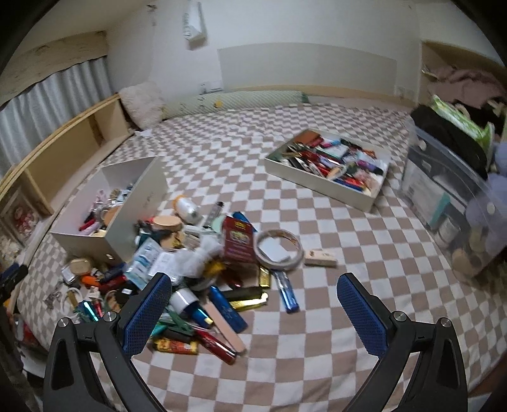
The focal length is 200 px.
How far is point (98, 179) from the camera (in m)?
0.499
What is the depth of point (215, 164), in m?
0.608
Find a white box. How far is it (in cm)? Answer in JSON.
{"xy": [115, 248], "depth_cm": 31.5}
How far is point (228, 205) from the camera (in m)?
0.468
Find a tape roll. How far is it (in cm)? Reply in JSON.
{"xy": [265, 260], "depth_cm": 31.7}
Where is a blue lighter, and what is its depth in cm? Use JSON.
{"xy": [236, 322], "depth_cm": 26.3}
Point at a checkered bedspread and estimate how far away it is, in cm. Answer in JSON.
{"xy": [305, 361], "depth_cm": 21.4}
